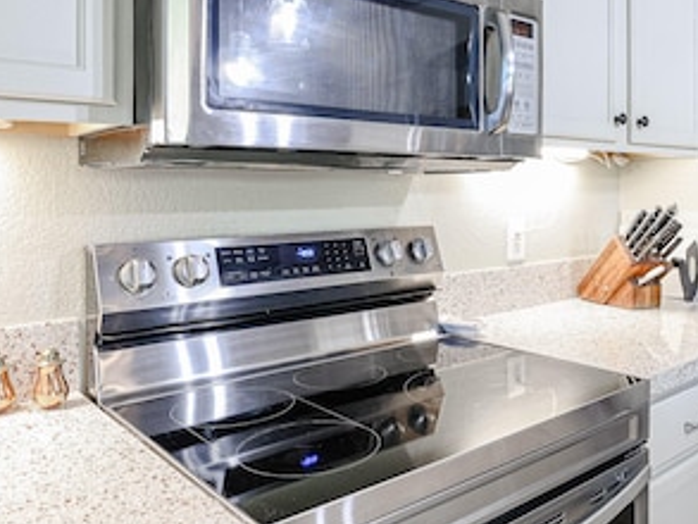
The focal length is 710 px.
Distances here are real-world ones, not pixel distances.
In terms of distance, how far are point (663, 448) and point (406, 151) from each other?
2.58ft

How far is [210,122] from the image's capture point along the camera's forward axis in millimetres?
1048

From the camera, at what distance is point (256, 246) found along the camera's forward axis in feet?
4.79

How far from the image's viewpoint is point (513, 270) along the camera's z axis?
6.39 feet

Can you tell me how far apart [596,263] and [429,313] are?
699mm

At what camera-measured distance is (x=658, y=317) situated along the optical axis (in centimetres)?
185

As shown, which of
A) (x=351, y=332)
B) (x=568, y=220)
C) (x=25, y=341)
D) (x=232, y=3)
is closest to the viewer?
(x=232, y=3)

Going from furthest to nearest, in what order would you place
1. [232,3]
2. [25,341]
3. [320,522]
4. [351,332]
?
[351,332] > [25,341] > [232,3] > [320,522]

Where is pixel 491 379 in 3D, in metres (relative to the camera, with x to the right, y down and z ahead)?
(0.27, 0.22, 1.35)

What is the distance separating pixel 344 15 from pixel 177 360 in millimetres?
663

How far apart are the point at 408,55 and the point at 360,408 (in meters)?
0.62

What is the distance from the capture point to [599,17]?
1.66 meters

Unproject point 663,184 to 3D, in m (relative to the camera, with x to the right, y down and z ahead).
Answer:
(1.03, -0.25, 2.17)

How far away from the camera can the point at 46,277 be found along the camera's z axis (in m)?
1.32

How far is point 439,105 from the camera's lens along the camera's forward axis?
1.31 metres

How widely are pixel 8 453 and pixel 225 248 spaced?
49 centimetres

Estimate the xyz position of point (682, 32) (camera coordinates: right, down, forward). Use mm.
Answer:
(982, -678, 1913)

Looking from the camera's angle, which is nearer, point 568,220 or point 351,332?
point 351,332

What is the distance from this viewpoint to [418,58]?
4.17 ft

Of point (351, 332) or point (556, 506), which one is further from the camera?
point (351, 332)

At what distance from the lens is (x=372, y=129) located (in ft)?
3.98

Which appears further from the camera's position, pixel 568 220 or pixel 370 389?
pixel 568 220

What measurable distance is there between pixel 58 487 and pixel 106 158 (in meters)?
0.54
